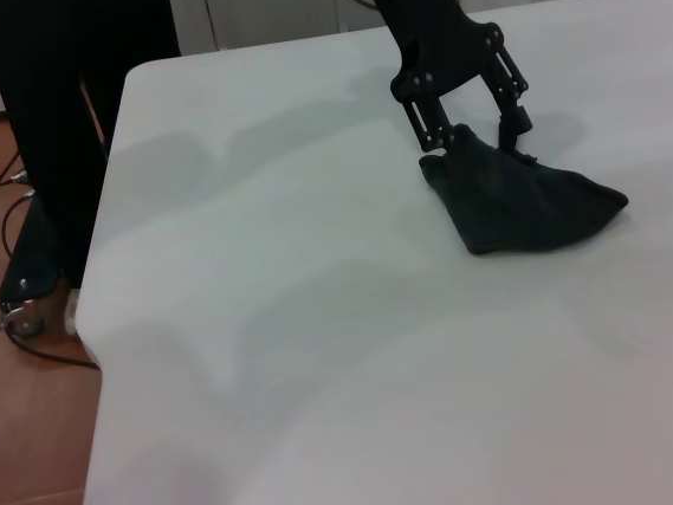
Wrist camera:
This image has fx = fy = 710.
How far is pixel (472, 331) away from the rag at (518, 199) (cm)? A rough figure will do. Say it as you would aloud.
Ten centimetres.

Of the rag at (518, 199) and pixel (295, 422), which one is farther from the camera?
The rag at (518, 199).

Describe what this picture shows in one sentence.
A black robotic gripper holds a dark piece of cloth on a white table, with a reddish-brown floor and cables visible at the left.

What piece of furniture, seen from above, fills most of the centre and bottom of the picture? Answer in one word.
table

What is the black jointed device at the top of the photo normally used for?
gripping and moving objects

